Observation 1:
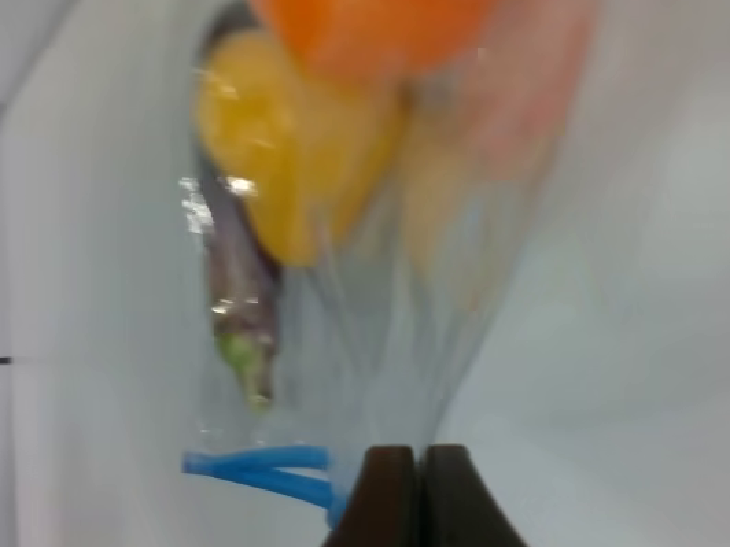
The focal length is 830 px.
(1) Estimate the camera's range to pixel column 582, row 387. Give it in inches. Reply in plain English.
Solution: Looks like 9in.
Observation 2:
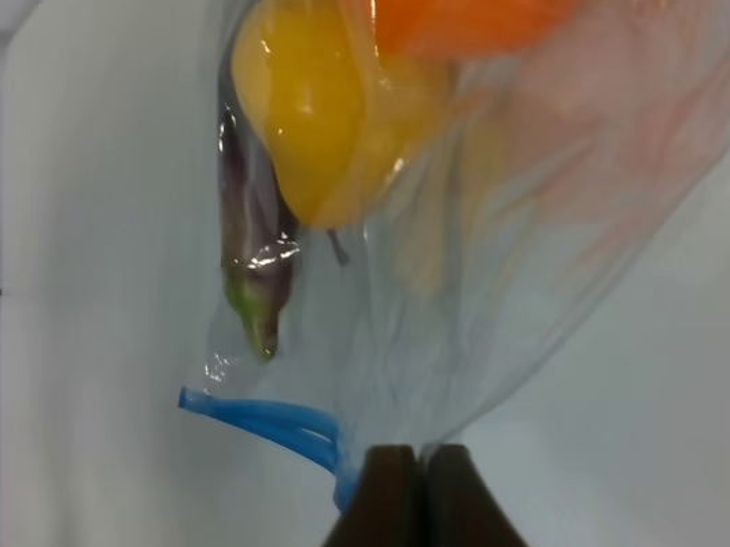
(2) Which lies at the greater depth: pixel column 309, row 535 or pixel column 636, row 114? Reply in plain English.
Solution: Pixel column 309, row 535 is deeper.
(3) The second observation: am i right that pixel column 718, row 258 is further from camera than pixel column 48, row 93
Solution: no
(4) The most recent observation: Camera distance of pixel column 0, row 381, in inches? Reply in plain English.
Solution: Around 30in.
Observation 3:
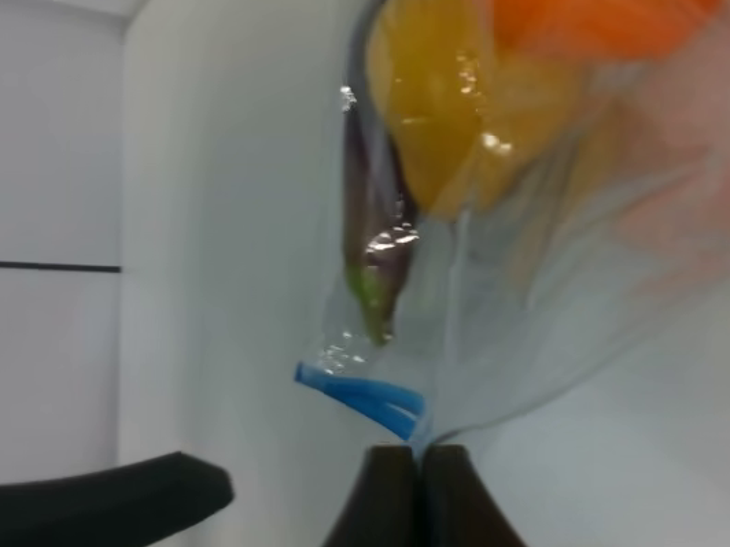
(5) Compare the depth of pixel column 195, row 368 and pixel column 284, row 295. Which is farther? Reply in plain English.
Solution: Pixel column 195, row 368.
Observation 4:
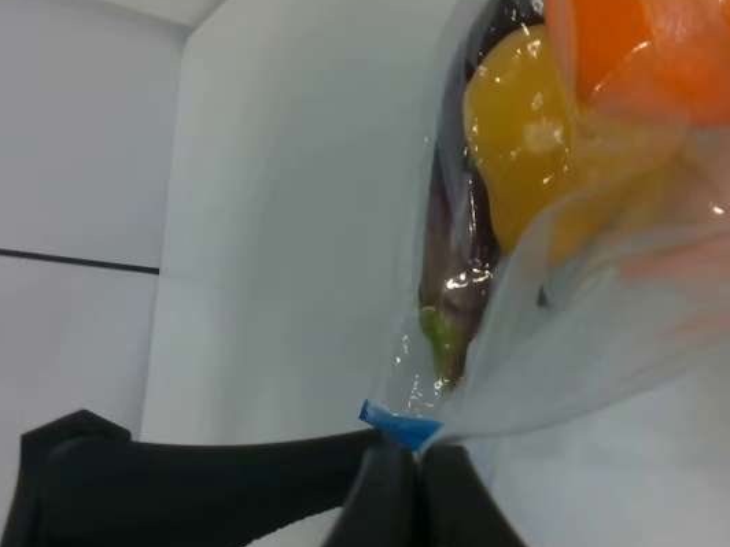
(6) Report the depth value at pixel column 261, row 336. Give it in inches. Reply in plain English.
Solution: About 23in from the camera.
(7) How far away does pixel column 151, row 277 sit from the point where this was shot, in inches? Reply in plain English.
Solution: 31in or so.
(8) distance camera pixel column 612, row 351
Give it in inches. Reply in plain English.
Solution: About 11in from the camera.
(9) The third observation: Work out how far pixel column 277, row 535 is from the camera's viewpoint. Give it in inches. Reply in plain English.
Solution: It's 19in away.
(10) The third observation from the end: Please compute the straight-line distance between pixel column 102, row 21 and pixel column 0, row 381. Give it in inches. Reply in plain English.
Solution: Looks like 14in.
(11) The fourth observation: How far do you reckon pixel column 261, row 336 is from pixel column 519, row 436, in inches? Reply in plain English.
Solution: That's roughly 11in.
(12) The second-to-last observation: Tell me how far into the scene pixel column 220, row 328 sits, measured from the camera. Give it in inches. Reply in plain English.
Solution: Approximately 22in.
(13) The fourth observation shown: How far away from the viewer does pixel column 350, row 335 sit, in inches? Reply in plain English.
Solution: The camera is 18in from pixel column 350, row 335.
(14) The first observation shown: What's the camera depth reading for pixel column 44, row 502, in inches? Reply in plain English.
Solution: Its depth is about 27in.
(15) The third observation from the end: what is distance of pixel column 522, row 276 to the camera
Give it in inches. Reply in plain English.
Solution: About 10in from the camera.
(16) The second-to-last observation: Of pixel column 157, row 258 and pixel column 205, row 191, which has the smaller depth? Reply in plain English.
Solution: Pixel column 205, row 191.
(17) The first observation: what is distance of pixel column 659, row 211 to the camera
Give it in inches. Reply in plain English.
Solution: Looks like 9in.
